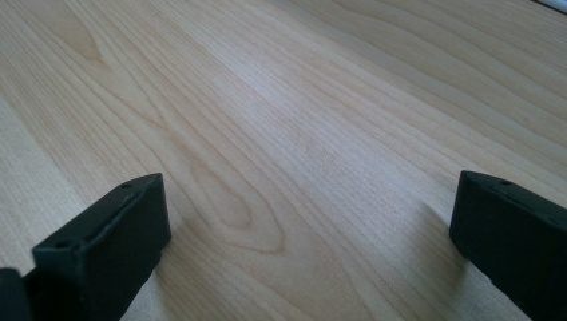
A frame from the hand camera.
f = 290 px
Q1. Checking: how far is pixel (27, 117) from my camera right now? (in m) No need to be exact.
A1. 0.12 m

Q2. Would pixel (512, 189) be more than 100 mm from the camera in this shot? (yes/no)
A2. No

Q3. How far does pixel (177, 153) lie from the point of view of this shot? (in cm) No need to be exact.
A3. 11 cm

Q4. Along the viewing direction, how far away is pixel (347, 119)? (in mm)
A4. 117 mm

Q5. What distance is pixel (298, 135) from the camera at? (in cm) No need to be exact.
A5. 11 cm

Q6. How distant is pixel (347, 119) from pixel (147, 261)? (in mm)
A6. 85 mm

